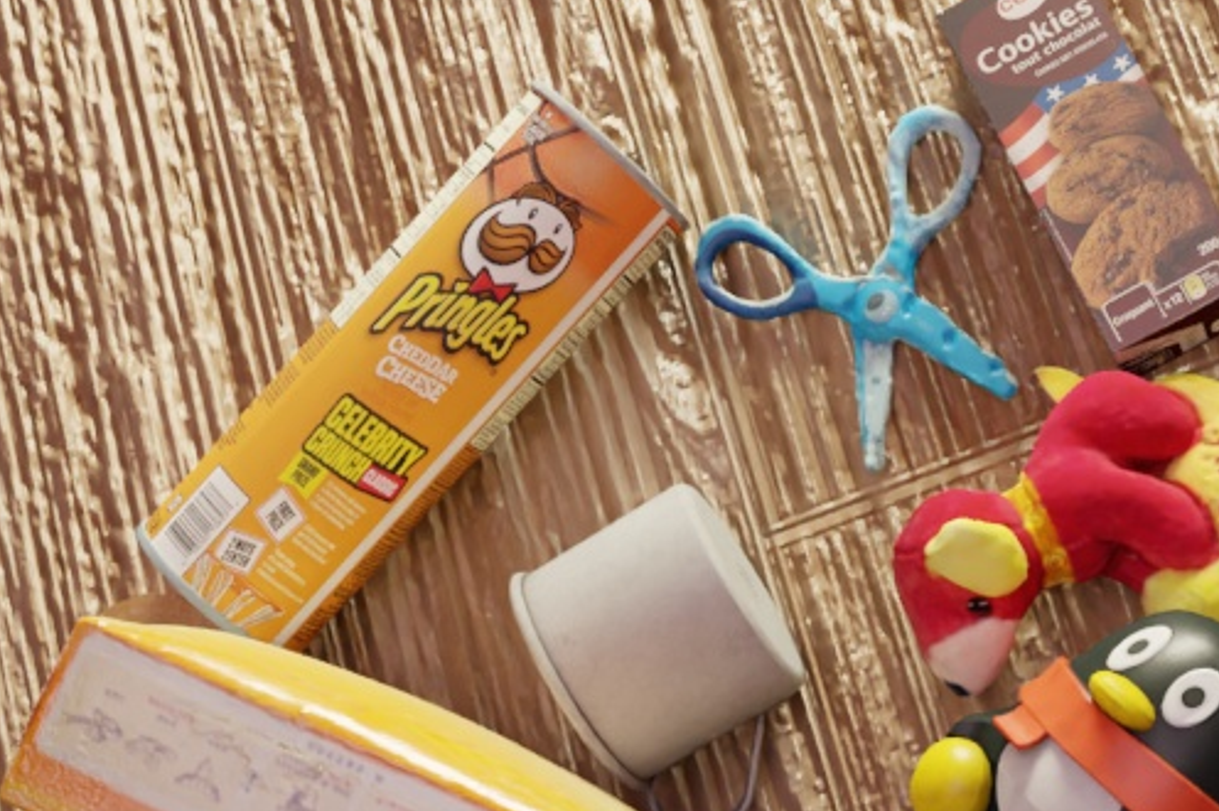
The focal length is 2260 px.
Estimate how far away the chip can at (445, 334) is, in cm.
81.0
